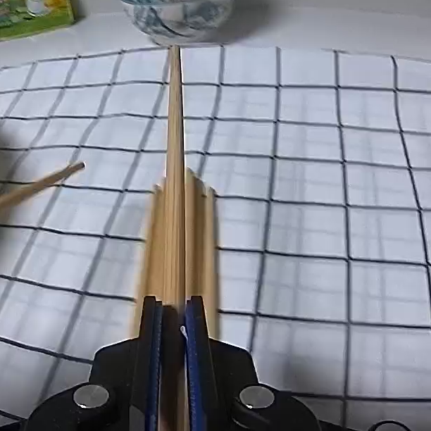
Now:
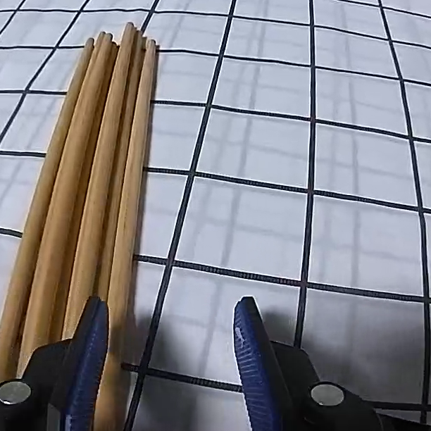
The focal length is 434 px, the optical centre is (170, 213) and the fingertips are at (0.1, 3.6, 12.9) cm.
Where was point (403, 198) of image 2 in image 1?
[421, 320]
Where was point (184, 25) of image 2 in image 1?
[235, 169]
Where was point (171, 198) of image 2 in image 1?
[241, 336]
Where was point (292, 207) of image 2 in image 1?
[335, 338]
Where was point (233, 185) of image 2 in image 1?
[288, 323]
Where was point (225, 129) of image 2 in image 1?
[279, 273]
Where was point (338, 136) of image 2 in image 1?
[369, 272]
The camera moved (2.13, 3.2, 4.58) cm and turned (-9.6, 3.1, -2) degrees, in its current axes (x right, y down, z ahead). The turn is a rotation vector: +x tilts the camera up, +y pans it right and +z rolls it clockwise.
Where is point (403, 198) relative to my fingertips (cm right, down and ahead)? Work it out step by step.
Match in image 1: (421, 320)
Lens distortion: too large to triangulate
Depth ≈ 15.7 cm
Right of the camera ≈ 9.4 cm
Down from the camera ≈ -0.6 cm
Offset = (right, down, depth) - fingertips = (9.4, -0.6, 15.7) - (0.1, 3.6, 12.9) = (9.3, -4.2, 2.8) cm
Between the fingers? no
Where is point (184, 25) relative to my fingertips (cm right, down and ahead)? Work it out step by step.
Match in image 1: (235, 169)
Lens distortion: too large to triangulate
Depth ≈ 22.9 cm
Right of the camera ≈ 0.8 cm
Down from the camera ≈ -10.6 cm
Offset = (right, down, depth) - fingertips = (0.8, -10.6, 22.9) - (0.1, 3.6, 12.9) = (0.7, -14.2, 10.0) cm
Between the fingers? no
